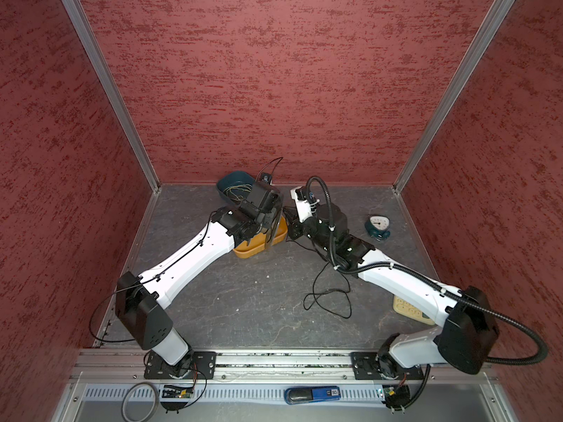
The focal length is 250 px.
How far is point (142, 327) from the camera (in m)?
0.42
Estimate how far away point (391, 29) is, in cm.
76.2
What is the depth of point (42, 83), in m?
0.64
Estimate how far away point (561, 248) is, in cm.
58.3
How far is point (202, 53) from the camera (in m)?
0.81
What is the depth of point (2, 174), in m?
0.55
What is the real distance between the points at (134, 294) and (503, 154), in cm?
100.5
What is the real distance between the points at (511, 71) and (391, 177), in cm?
58.8
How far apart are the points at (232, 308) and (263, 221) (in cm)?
40.8
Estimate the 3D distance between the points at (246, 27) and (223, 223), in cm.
61.1
